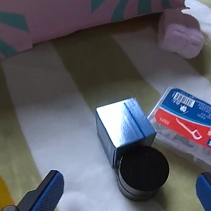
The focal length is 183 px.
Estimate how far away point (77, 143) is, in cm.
15.0
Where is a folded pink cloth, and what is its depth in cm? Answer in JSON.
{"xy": [181, 35], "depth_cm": 18.4}
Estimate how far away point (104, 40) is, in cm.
20.8
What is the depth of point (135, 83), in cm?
18.9
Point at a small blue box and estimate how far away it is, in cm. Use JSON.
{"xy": [124, 127], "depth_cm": 13.0}
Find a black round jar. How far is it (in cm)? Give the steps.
Pixel: (144, 172)
Opposite edges: (122, 156), (159, 188)
Span in pixels = sqrt((159 - 122)^2 + (188 - 156)^2) = 49 px
Actual span ≈ 3.4 cm
Depth = focal length * actual span / span in pixels = 183 * 3.4 / 49 = 12.7 cm
